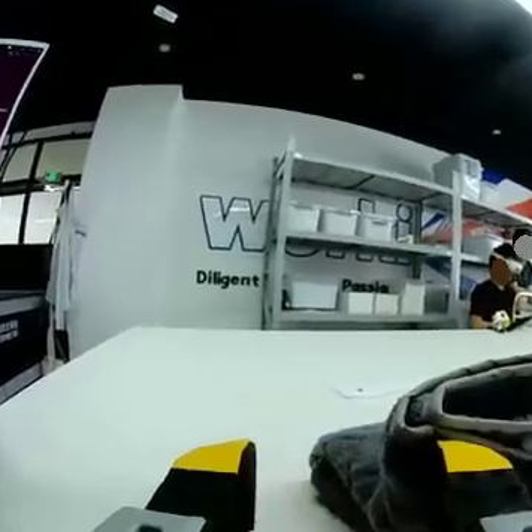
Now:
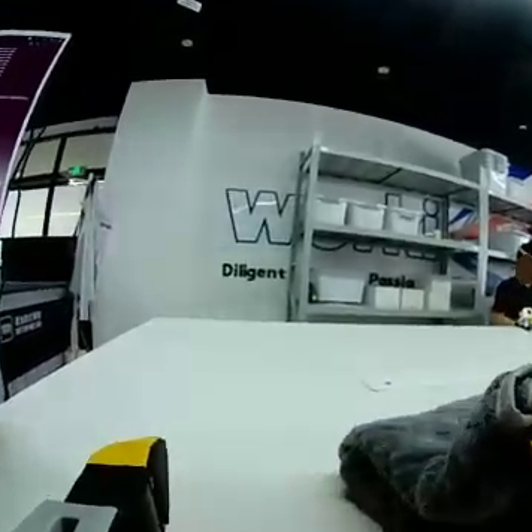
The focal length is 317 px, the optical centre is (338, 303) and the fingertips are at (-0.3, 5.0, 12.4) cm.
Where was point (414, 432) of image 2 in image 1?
[374, 441]
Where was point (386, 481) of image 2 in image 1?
[348, 492]
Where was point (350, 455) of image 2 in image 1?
[319, 464]
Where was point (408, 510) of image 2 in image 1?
[367, 520]
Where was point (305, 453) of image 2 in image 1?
[281, 461]
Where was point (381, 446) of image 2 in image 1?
[344, 456]
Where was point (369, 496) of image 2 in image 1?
[341, 502]
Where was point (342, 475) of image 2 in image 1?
[314, 483]
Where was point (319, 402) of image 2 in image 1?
[292, 411]
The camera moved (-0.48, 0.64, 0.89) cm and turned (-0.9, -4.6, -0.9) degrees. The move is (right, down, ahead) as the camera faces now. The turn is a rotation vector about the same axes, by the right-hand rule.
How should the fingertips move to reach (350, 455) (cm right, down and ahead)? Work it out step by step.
In image 1: (319, 464)
Lens distortion: too large to triangulate
Depth: about 19.5 cm
Right of the camera: about 0.8 cm
Down from the camera: about 10.1 cm
Offset = (right, down, depth) - fingertips = (0.8, 10.1, 19.5) - (-0.3, 5.0, 12.4) = (1.1, 5.1, 7.1) cm
Between the fingers? no
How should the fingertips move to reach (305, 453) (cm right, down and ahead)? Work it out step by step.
In image 1: (281, 461)
Lens distortion: too large to triangulate
Depth: about 24.7 cm
Right of the camera: about -2.8 cm
Down from the camera: about 12.7 cm
Offset = (right, down, depth) - fingertips = (-2.8, 12.7, 24.7) - (-0.3, 5.0, 12.4) = (-2.5, 7.7, 12.3) cm
Between the fingers? no
